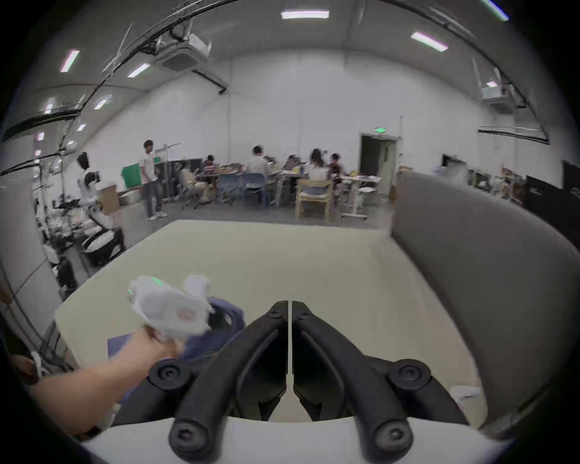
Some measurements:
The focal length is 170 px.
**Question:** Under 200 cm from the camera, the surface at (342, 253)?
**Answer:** yep

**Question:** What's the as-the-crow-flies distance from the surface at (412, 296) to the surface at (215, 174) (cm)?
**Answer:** 432.7 cm

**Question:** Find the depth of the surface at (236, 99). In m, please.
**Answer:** 4.710 m

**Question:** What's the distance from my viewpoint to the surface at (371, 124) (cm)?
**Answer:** 463.1 cm

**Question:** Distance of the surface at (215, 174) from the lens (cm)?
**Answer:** 380.5 cm

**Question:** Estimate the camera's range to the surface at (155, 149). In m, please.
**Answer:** 5.565 m

